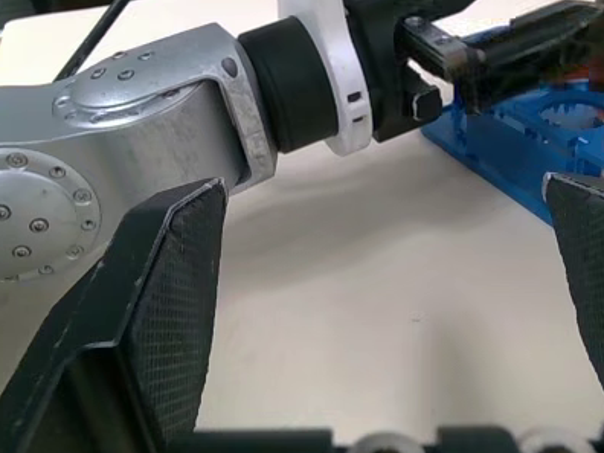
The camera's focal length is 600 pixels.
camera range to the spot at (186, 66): 0.19m
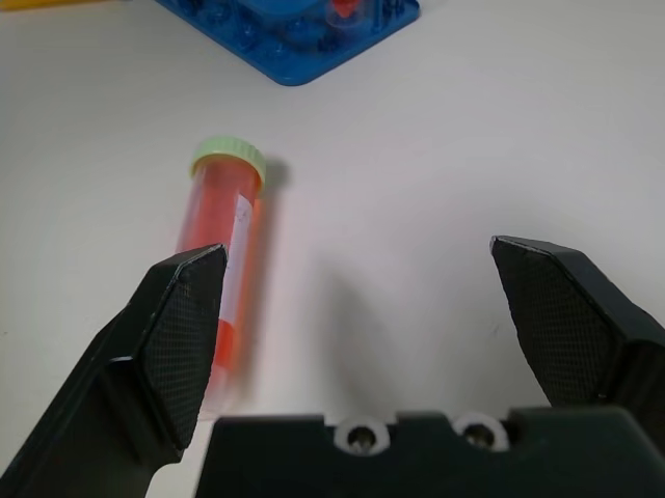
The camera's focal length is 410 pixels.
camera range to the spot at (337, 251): 0.18m
